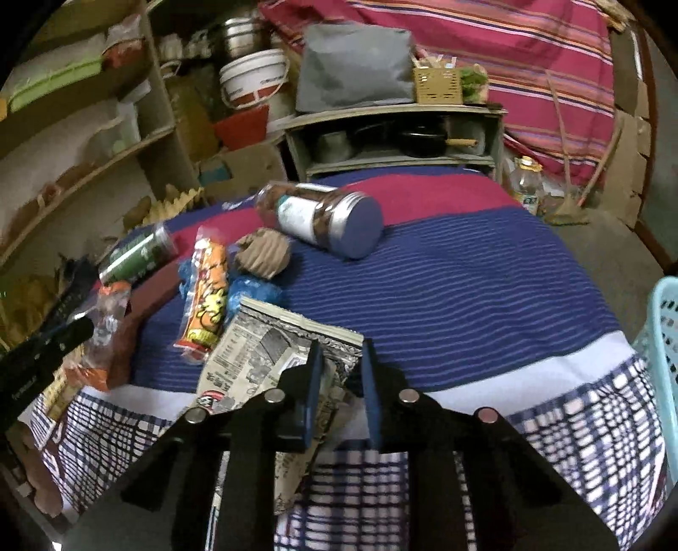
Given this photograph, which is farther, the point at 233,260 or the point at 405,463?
the point at 233,260

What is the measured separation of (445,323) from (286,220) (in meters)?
0.179

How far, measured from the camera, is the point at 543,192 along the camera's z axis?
40.58 inches

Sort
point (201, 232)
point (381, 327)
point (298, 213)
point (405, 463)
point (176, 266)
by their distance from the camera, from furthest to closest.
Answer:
point (176, 266), point (298, 213), point (201, 232), point (381, 327), point (405, 463)

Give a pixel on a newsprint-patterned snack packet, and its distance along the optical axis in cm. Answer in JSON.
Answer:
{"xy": [263, 360], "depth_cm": 13.8}

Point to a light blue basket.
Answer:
(665, 360)

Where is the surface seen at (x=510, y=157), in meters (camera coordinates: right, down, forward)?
(0.815, -0.579, 0.958)

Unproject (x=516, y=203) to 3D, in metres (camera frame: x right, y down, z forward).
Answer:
(0.209, -0.089, 0.250)

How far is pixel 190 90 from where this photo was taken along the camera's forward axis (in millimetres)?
741

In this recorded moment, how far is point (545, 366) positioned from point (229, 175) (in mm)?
957

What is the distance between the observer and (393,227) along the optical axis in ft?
0.857

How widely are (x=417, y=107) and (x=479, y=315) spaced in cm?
79.1

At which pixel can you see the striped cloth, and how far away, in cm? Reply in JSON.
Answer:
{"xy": [445, 288], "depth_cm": 18.9}

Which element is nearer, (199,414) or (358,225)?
(199,414)

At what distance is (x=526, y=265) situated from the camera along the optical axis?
0.180m

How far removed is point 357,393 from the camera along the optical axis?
0.479 feet

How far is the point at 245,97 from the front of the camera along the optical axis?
2.755 ft

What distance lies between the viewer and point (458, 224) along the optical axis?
0.237 metres

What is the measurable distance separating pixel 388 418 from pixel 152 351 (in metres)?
0.242

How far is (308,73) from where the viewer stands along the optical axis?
79.1 cm
